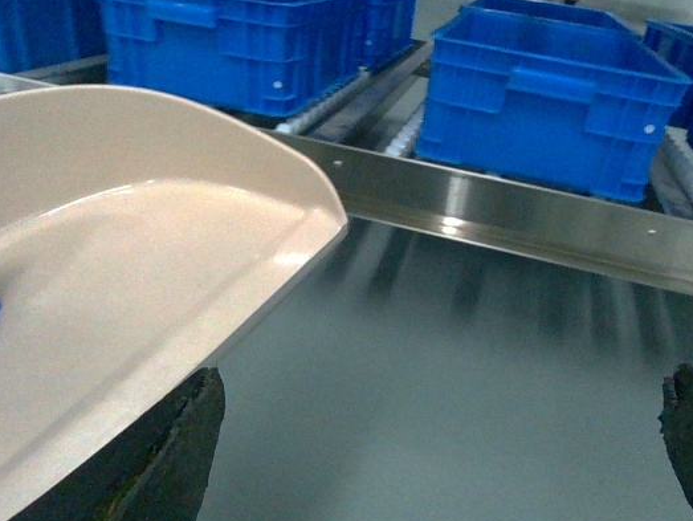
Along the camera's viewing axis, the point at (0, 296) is 0.264 meters out.
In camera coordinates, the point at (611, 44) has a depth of 0.938 meters.
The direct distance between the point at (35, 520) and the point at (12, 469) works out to 0.164 meters.
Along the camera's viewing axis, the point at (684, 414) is 0.086 meters out.
